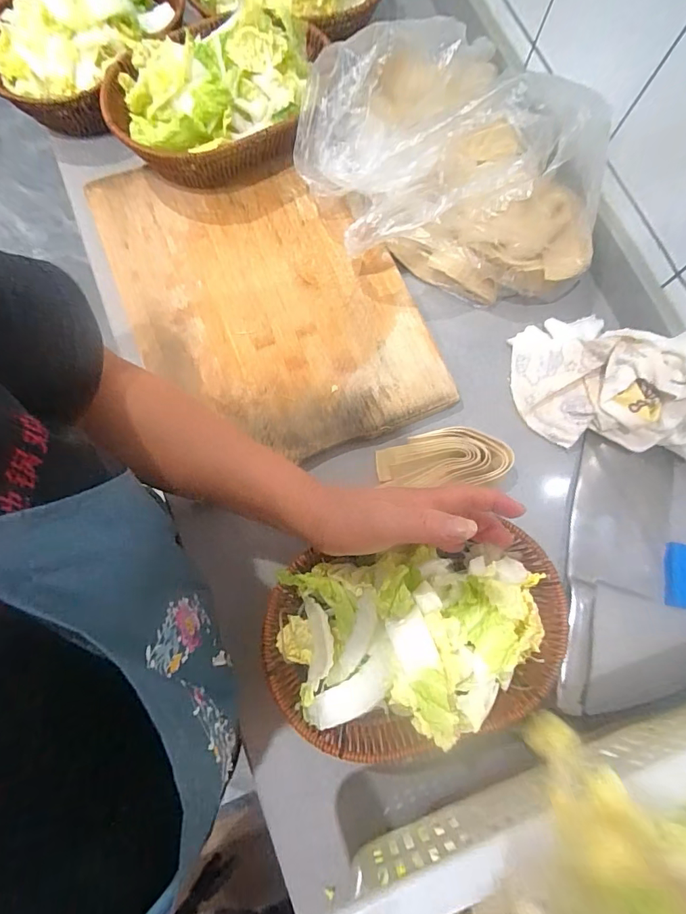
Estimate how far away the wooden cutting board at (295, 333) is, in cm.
46.4
